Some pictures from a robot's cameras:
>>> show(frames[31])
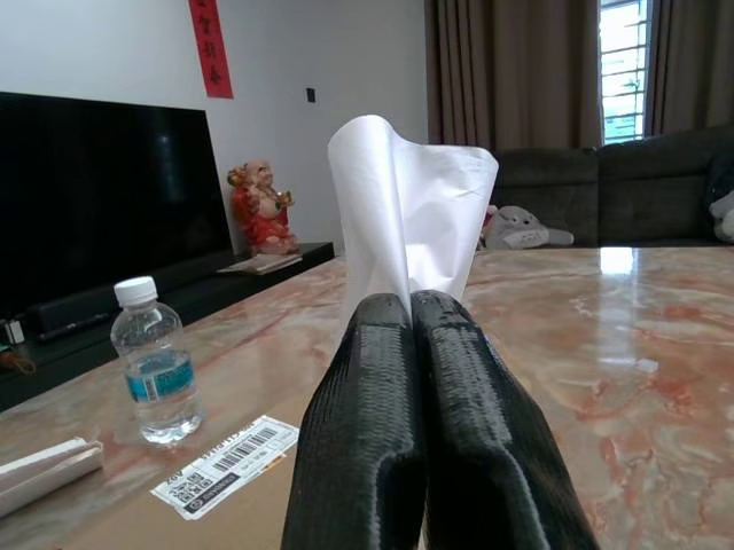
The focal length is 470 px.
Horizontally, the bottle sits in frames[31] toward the left.
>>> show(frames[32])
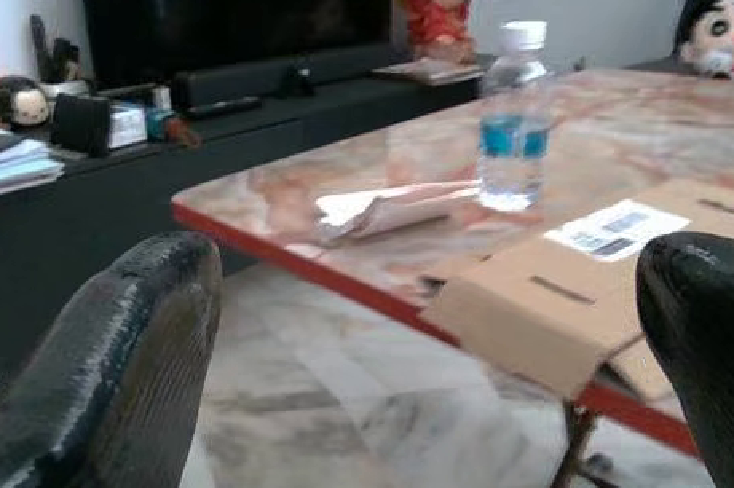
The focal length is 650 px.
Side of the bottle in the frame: right.
